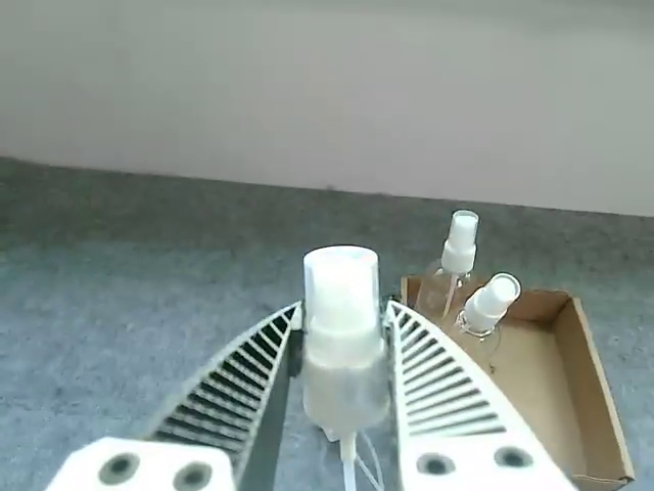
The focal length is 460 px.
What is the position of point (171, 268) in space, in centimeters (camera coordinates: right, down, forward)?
(-15.3, 2.2, 45.8)

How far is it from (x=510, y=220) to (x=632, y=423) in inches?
9.46

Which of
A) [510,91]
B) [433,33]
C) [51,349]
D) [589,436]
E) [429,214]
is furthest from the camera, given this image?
[429,214]

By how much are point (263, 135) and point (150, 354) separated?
26.0 cm

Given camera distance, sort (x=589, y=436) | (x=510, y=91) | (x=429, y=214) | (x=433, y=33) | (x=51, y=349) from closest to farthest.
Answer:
(x=589, y=436)
(x=51, y=349)
(x=433, y=33)
(x=510, y=91)
(x=429, y=214)

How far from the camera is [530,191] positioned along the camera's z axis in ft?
1.767

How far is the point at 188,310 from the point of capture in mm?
423

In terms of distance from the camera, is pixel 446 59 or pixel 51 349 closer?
pixel 51 349

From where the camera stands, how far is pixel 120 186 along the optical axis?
542 millimetres

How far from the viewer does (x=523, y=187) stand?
0.536m

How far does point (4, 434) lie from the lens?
1.110ft

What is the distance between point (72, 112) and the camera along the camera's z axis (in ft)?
1.685

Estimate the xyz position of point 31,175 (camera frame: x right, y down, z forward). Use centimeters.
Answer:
(-34.9, -8.3, 54.7)

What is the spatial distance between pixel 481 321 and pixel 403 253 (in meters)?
0.199

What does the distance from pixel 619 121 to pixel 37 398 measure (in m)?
0.588

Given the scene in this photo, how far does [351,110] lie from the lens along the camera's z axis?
0.488m

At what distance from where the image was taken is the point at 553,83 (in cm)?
44.9

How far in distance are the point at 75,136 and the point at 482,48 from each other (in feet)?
1.483

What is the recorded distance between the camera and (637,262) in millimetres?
493

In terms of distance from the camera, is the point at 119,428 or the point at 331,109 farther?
the point at 331,109

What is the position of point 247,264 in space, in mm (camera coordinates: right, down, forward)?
(-79, 19, 466)

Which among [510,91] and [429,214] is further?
[429,214]

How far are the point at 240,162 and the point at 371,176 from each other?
0.155 meters
